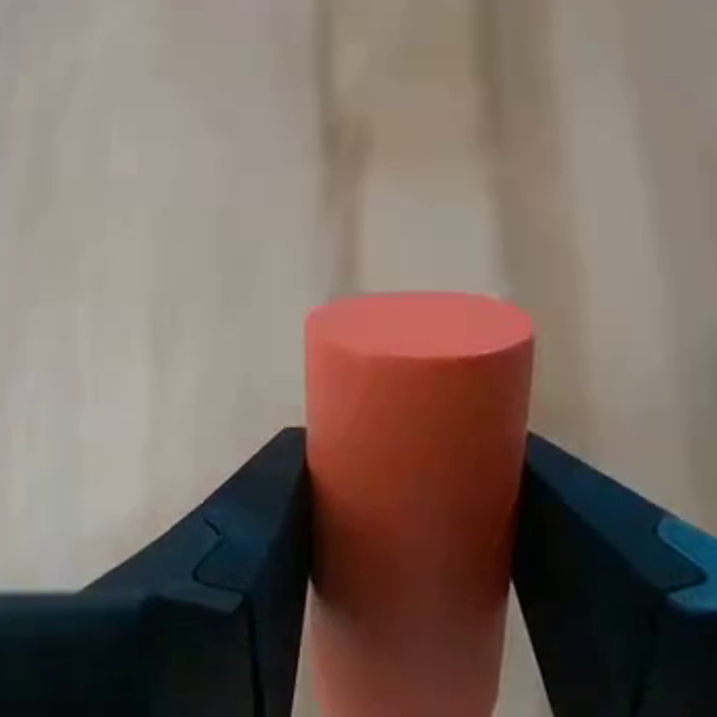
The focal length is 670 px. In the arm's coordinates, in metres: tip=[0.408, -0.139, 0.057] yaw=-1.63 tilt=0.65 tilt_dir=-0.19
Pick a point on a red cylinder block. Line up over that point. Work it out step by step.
Red cylinder block: at (418, 418)
Where the gripper would land: (401, 470)
Gap right in the picture ≈ -0.005 m (measured in the arm's xy plane; from this camera angle, the point appears right of the landing spot)
Gap up in the picture ≈ 0.001 m
Picture right, in the arm's axes = (cos(yaw), sin(yaw)) = (cos(-1.63), sin(-1.63)) = (-0.059, -0.998)
Picture up, in the arm's axes = (-sin(yaw), cos(yaw)) = (0.998, -0.059)
Move = gap right × picture right + gap up × picture up = -0.005 × (-0.059, -0.998) + 0.001 × (0.998, -0.059) = (0.001, 0.005) m
Target = tip + move = (0.408, -0.139) + (0.001, 0.005) = (0.409, -0.134) m
Distance to move = √(0.001² + 0.005²) = 0.005 m
Lined up to begin with (within 0.02 m)? 0.005 < 0.02, so yes
